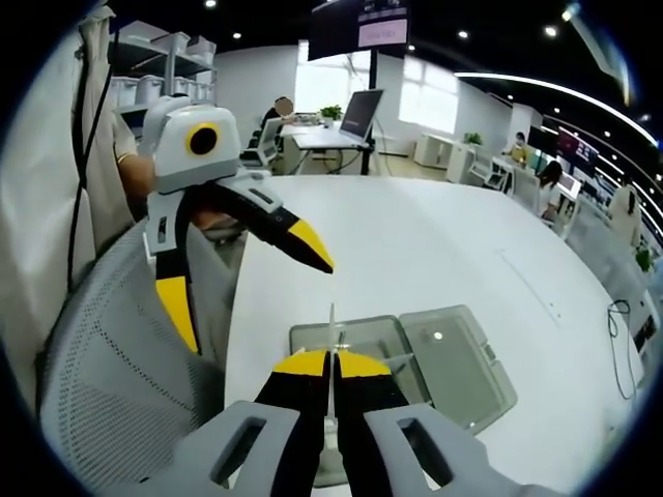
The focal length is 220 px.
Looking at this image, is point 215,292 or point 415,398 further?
point 215,292

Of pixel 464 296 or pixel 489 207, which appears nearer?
pixel 464 296

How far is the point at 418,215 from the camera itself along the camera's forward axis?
0.535 meters

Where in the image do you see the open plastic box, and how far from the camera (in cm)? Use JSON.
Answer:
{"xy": [363, 332], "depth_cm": 23.6}

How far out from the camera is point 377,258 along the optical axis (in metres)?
0.385

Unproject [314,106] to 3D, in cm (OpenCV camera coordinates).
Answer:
(-37.3, -308.1, 383.8)

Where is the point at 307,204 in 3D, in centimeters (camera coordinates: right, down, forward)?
(-6.4, -12.4, 54.5)

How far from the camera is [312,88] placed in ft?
11.860

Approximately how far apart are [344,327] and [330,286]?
0.108m

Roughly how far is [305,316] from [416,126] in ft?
17.092

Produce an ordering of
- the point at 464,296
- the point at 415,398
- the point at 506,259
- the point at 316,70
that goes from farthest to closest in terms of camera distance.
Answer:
1. the point at 316,70
2. the point at 506,259
3. the point at 464,296
4. the point at 415,398

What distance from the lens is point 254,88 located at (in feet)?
10.957

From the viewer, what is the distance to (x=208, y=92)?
2234 millimetres

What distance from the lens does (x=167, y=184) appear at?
12.9cm

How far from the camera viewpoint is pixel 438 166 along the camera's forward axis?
4.064 meters

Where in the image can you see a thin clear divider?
[332,323]

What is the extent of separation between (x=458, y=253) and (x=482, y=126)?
19.570 feet

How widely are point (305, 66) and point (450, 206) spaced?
15.424ft

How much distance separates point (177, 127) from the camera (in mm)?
106
